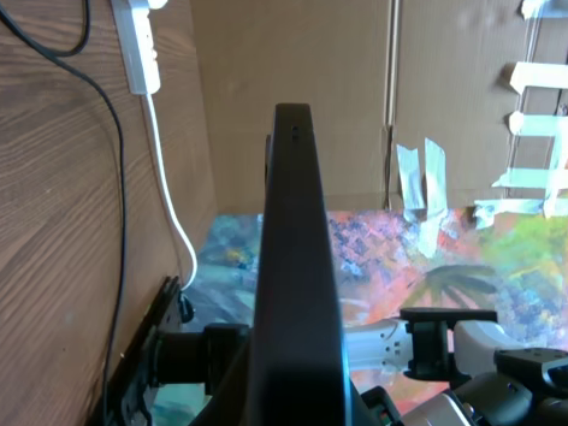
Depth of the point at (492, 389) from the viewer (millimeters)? 260 millimeters.
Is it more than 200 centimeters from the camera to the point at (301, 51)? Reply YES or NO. NO.
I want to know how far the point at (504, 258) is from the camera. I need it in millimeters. 1092 millimeters.
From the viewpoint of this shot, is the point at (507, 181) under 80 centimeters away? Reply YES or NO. NO.
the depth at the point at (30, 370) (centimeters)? 31.6 centimeters.
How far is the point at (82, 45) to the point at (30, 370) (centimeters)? 31.4 centimeters.
